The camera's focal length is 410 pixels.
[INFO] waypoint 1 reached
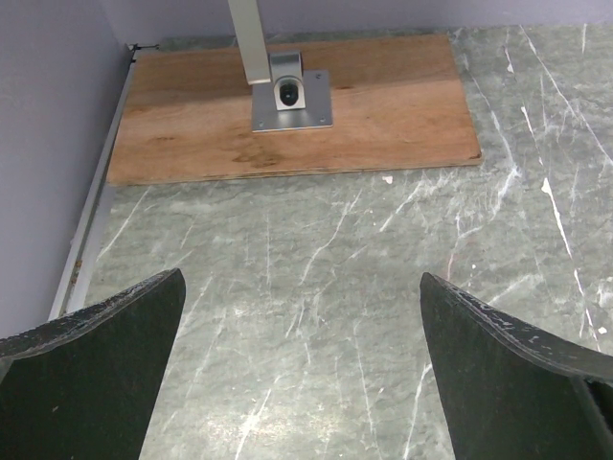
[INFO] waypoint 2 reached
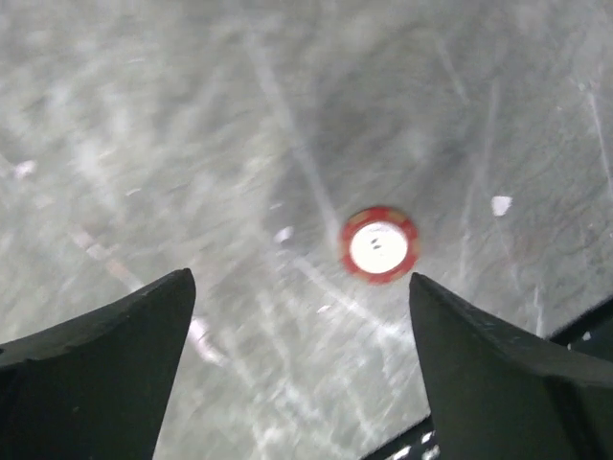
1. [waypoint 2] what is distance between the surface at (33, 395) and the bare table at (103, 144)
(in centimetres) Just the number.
17.2
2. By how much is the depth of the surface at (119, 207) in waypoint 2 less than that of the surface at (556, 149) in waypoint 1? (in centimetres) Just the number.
26.0
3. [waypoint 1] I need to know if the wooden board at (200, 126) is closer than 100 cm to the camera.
Yes
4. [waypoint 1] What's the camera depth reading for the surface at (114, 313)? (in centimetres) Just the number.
10.1
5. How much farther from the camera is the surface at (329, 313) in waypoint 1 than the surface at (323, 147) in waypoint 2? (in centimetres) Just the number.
21.0
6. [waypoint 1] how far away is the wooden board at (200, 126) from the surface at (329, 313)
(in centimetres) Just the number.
28.7
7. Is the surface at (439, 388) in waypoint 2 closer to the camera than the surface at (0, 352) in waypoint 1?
No
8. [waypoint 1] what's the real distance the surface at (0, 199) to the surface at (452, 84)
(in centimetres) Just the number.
52.5
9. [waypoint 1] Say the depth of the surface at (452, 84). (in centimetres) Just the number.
52.7
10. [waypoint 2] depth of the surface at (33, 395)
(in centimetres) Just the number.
6.7
